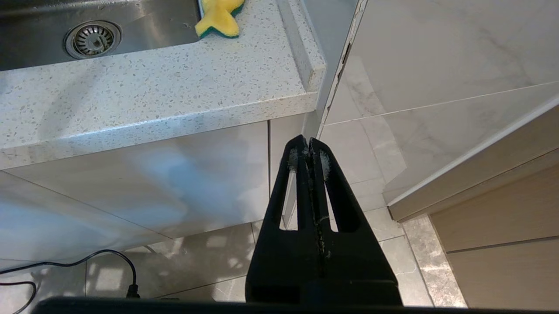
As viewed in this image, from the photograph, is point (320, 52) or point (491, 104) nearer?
point (320, 52)

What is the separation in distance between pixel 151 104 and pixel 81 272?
3.398 ft

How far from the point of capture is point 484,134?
55.6cm

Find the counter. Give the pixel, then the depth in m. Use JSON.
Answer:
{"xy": [144, 100], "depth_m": 0.304}

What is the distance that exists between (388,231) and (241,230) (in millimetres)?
580

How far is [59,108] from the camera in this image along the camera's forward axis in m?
0.30

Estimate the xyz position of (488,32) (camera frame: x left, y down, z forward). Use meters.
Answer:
(-0.196, -0.120, 0.260)

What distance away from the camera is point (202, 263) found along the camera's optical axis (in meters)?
1.04

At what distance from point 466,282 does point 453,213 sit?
278 mm

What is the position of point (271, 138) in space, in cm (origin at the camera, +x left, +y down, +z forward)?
(1.4, -3.3, 43.1)

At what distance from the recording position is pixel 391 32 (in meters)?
0.23

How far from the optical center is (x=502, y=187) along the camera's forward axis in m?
0.77

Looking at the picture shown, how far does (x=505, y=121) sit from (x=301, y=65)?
1.418 ft

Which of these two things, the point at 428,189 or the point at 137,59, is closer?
the point at 137,59

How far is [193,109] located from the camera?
0.991 ft

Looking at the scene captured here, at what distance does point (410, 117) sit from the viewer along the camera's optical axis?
1.324 feet

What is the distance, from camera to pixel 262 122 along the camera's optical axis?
36.5 cm

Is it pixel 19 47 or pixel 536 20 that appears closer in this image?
pixel 536 20
